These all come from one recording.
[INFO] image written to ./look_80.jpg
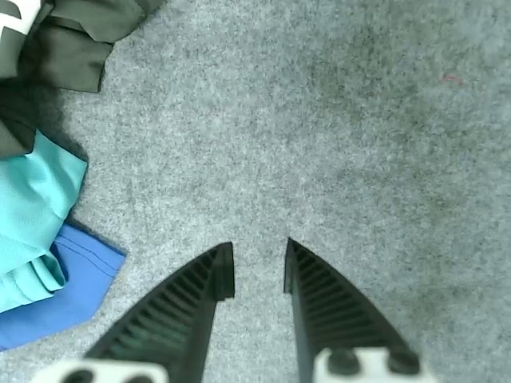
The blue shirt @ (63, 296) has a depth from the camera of 0.246 m.
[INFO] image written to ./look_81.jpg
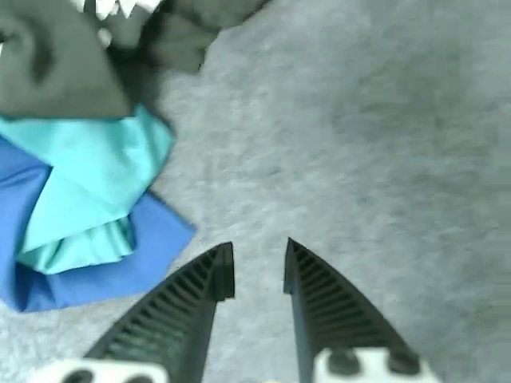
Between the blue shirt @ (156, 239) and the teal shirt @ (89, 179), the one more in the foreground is the teal shirt.
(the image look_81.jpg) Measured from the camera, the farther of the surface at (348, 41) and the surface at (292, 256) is the surface at (348, 41).
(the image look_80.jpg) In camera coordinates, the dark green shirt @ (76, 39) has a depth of 0.199 m.
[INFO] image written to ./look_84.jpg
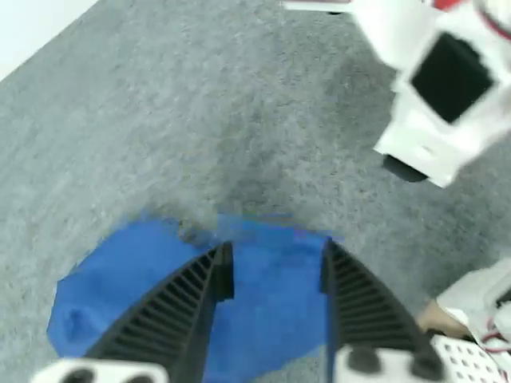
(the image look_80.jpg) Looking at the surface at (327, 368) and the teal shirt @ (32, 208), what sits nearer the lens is the surface at (327, 368).
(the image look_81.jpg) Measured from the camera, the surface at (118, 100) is 0.197 m away.
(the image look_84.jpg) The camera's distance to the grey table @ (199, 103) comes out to 0.393 m.
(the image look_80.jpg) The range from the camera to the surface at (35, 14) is 0.175 m.
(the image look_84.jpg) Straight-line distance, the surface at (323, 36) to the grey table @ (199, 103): 0.157 m.
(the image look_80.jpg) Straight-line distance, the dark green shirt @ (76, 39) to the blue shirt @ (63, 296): 0.165 m.
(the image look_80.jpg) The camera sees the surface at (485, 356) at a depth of 0.253 m.
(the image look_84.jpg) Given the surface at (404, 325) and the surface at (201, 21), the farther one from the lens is the surface at (201, 21).
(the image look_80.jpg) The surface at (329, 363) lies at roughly 0.073 m from the camera.
